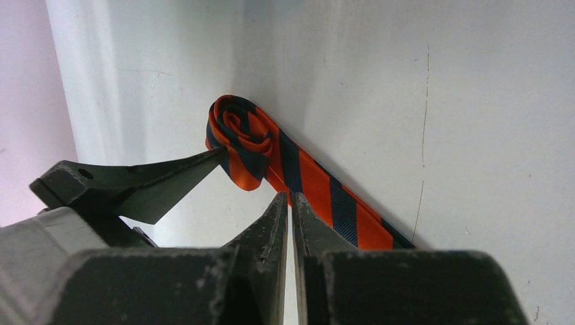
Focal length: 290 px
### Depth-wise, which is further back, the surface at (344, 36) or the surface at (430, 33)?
the surface at (344, 36)

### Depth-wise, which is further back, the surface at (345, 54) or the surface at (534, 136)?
the surface at (345, 54)

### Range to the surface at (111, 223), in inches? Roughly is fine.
6 inches

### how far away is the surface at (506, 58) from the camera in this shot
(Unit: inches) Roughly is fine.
5 inches

